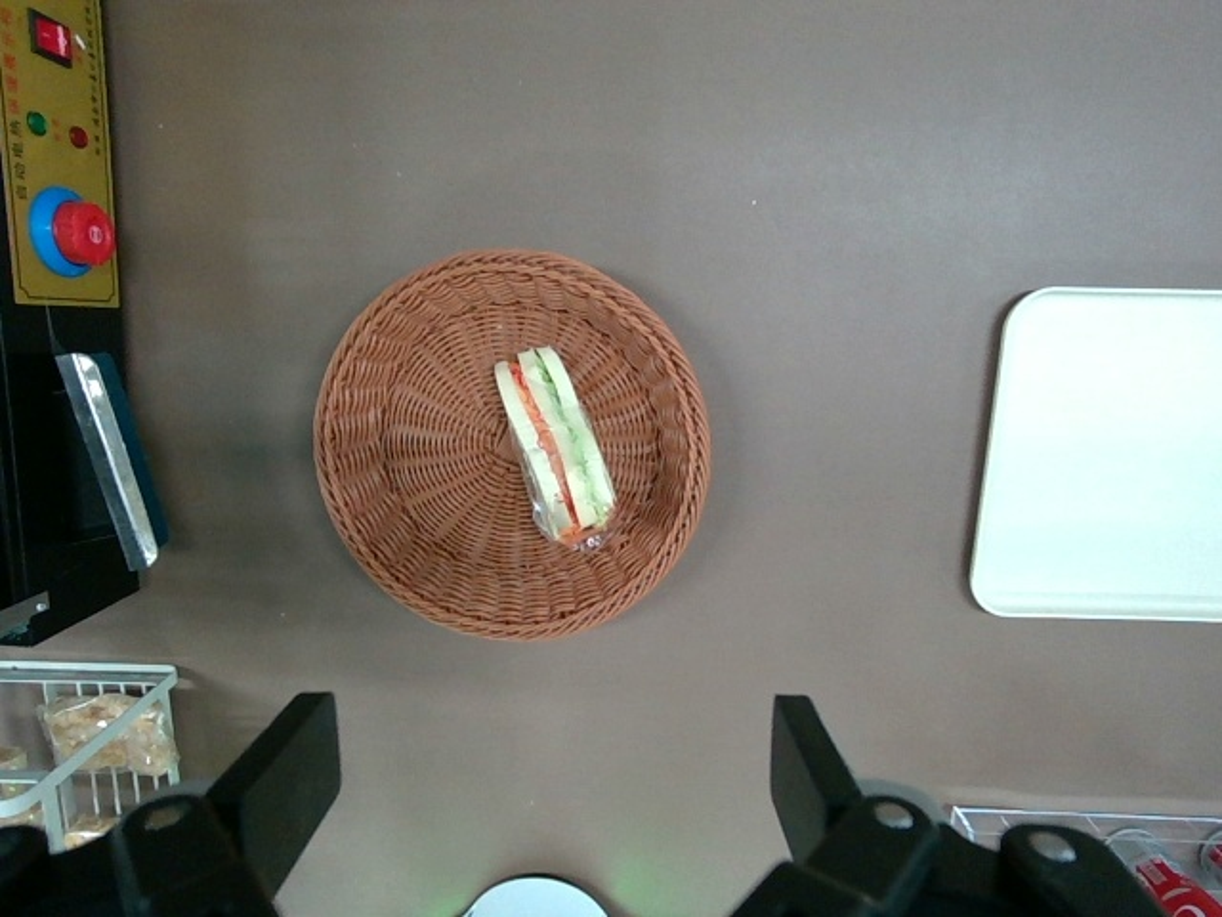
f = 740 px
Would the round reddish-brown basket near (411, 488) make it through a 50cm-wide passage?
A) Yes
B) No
A)
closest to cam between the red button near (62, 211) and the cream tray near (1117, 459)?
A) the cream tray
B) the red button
B)
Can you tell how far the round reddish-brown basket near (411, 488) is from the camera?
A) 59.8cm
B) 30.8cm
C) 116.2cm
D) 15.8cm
A)
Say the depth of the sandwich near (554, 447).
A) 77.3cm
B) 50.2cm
B)
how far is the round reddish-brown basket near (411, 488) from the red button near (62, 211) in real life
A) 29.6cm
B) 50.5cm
A)
